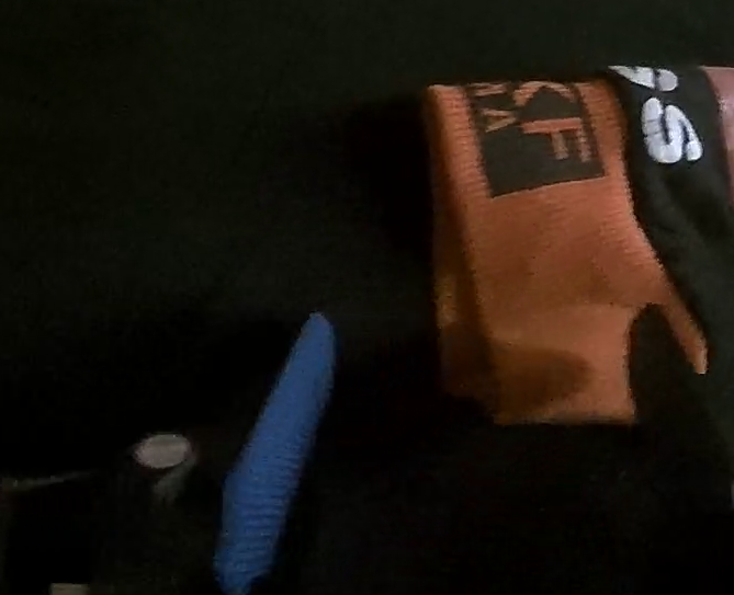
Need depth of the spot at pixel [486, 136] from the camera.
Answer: 5.9 in.
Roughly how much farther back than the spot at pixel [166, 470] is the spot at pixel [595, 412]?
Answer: 1.6 in.
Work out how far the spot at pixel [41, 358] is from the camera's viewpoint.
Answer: 5.1 in.
